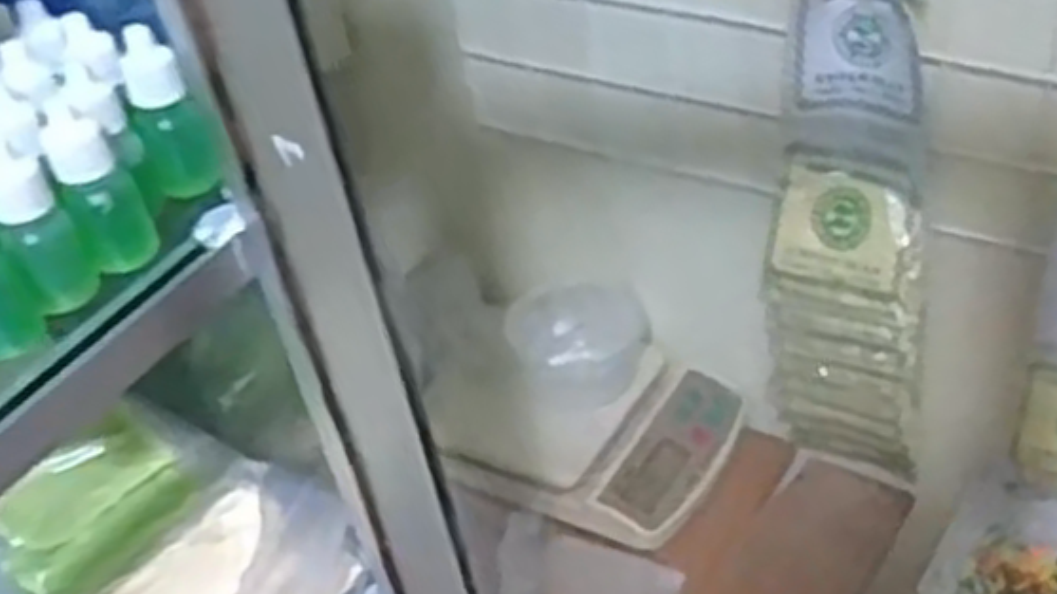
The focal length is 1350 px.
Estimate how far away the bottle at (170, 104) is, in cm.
44.6
